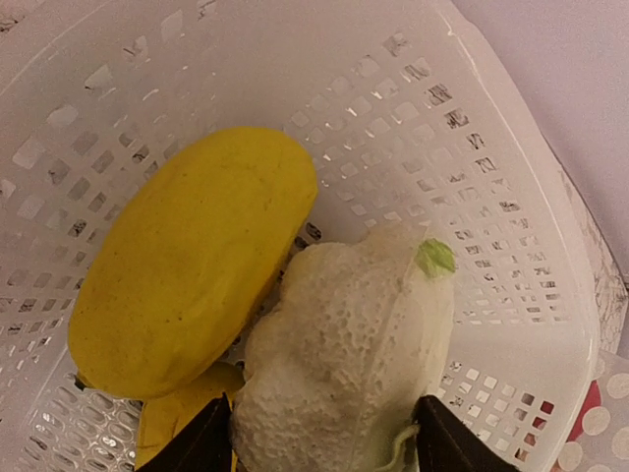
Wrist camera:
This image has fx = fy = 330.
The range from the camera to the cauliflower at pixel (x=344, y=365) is 7.7 centimeters.
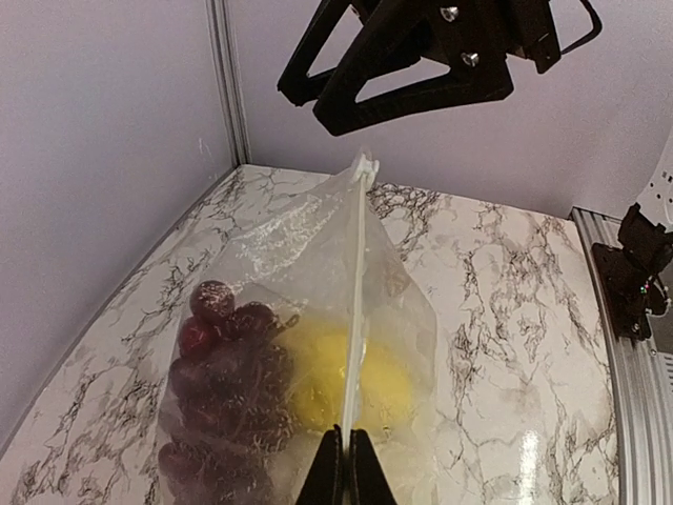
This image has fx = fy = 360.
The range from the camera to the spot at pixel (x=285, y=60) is 59.9 centimeters.
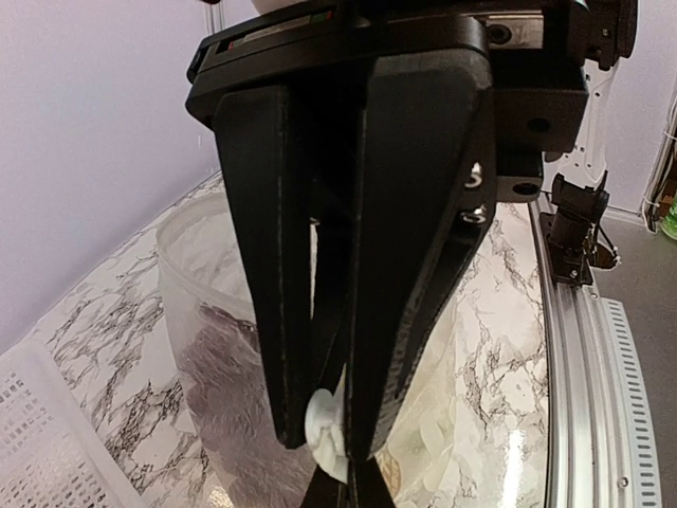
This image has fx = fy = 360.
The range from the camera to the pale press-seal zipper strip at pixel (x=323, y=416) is 7.2 centimeters.
